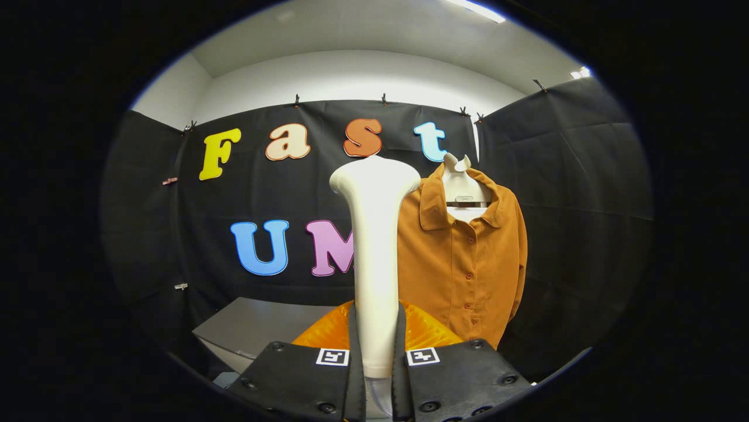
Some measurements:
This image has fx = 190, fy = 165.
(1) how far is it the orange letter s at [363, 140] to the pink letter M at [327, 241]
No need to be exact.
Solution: 23 in
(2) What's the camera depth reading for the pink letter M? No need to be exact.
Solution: 34 in
